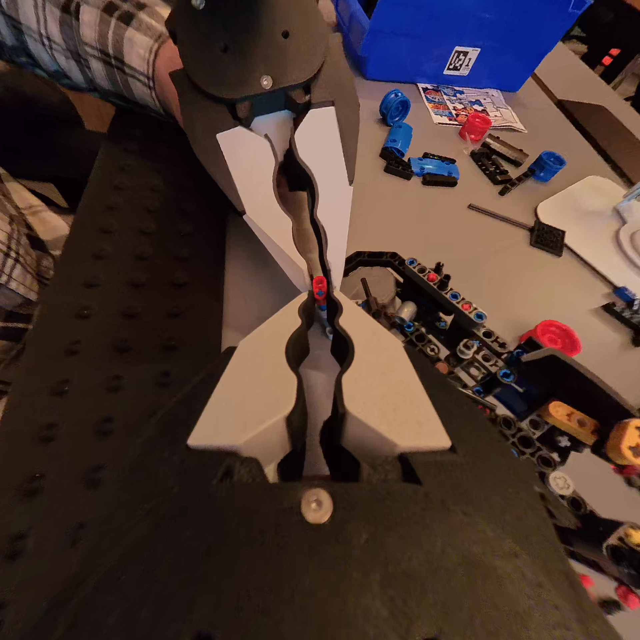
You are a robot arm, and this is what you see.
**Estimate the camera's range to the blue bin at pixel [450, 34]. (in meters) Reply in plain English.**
The blue bin at pixel [450, 34] appears at a camera distance of 0.344 meters.

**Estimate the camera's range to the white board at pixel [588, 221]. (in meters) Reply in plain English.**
The white board at pixel [588, 221] appears at a camera distance of 0.299 meters.

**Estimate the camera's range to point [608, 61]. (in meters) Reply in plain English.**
Point [608, 61] appears at a camera distance of 1.876 meters.

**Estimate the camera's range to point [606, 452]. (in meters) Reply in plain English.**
Point [606, 452] appears at a camera distance of 0.097 meters.

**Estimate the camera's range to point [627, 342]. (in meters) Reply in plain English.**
Point [627, 342] appears at a camera distance of 0.233 meters.

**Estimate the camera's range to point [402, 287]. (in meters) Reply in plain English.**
Point [402, 287] appears at a camera distance of 0.170 meters.

